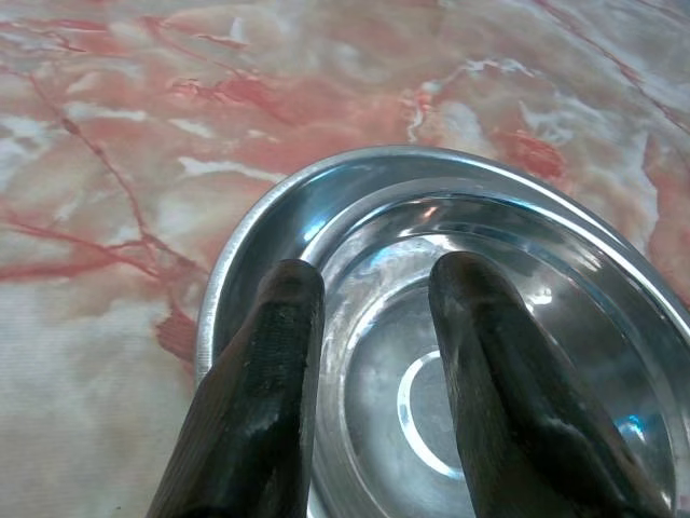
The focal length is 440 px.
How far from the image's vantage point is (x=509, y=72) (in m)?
0.34

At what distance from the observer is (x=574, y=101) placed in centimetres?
33.2

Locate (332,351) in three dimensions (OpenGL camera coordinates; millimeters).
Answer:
(-5, -33, -157)

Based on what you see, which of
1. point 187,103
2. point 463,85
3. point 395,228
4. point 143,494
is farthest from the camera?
point 463,85

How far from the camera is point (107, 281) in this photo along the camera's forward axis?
0.17 metres

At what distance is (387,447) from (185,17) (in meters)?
0.28

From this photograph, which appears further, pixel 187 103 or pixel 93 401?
pixel 187 103

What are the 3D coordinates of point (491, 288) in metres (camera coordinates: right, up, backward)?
(0.027, -0.006, -0.082)

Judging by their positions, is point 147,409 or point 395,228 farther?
point 395,228

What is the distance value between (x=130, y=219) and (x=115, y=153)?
0.04m

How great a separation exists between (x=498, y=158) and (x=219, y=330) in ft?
0.66

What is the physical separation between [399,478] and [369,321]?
0.179 feet

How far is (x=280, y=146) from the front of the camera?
0.23 m

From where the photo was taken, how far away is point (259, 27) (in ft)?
0.96

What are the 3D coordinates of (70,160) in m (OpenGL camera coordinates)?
(-0.124, 0.045, -0.194)

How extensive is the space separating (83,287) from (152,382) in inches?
1.86

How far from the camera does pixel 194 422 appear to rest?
58 mm

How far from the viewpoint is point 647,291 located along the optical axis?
0.18 m

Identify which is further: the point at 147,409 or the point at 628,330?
the point at 628,330

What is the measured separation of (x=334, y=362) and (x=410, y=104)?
0.19 metres

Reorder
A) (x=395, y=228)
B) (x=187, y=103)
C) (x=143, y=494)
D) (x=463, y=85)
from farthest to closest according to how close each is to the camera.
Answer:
(x=463, y=85), (x=187, y=103), (x=395, y=228), (x=143, y=494)

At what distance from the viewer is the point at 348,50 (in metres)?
0.30

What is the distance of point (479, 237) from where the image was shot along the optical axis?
180 millimetres
